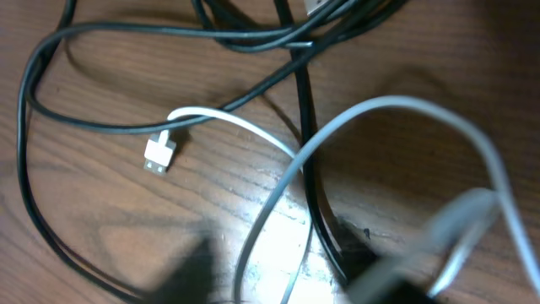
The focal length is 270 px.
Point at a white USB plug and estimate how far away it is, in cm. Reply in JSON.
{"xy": [160, 147], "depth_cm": 14.5}
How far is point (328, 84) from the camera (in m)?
0.123
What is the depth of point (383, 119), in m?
0.117
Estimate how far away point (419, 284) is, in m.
0.116
